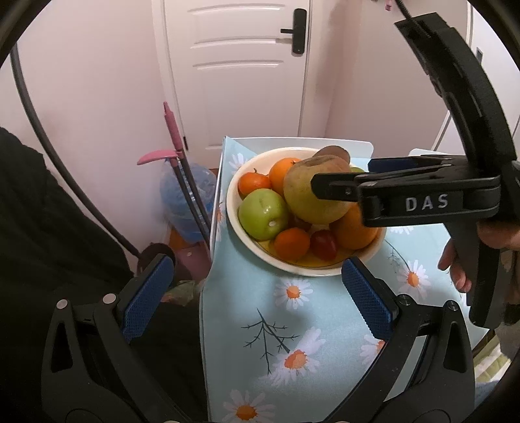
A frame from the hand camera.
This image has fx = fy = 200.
Query: closer to camera: the cream bowl or the table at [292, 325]? Format: JSON
Result: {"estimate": "table"}
Query: gripper aperture needed for the small red fruit in m? Round it. Format: JSON
Result: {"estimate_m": 0.03}
Query: depth of the small red fruit
I need it in m. Round it. Format: JSON
Result: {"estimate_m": 0.19}
